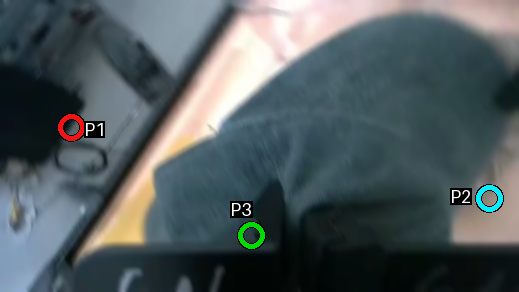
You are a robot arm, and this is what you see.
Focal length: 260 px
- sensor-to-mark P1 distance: 2.04 m
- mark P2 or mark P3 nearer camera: mark P3
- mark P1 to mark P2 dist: 2.48 m
